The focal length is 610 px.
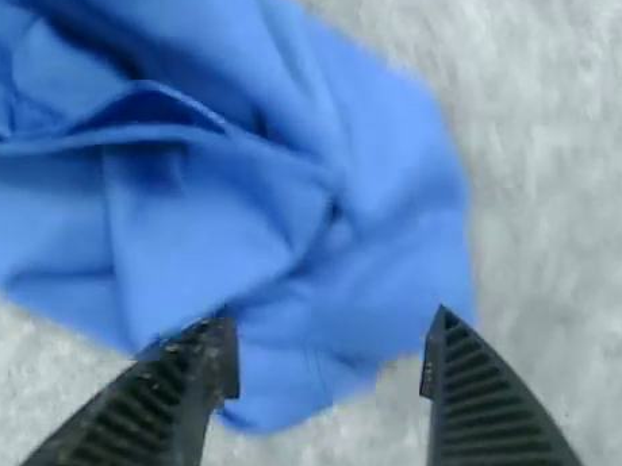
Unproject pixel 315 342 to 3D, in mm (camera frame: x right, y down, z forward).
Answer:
(1, 33, 187)

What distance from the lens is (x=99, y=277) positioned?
0.179 metres

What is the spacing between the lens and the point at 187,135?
6.15 inches

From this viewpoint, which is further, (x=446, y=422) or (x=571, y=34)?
(x=571, y=34)

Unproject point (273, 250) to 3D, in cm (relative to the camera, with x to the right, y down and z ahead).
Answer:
(-1.0, 0.5, 16.8)

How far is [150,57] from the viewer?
161mm

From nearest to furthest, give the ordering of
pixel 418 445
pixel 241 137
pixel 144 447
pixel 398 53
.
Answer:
1. pixel 144 447
2. pixel 241 137
3. pixel 398 53
4. pixel 418 445

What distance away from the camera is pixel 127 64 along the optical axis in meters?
0.169

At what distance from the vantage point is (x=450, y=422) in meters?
0.097

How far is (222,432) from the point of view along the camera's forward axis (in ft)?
0.718

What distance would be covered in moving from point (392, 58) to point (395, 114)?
0.028 metres

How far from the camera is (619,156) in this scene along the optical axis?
208 mm

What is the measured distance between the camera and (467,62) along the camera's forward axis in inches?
7.60

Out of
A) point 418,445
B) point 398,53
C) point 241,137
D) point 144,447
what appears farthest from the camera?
point 418,445

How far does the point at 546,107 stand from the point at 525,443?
5.36 inches

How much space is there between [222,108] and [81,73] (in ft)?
0.128

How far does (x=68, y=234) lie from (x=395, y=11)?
0.380 feet

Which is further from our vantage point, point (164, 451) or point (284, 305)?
point (284, 305)

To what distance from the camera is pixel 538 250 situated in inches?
8.42

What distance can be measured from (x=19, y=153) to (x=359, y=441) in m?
0.152

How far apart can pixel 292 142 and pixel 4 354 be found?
124 millimetres

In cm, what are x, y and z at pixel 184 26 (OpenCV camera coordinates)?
(-3.1, -5.0, 14.8)

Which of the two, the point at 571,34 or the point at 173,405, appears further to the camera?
the point at 571,34
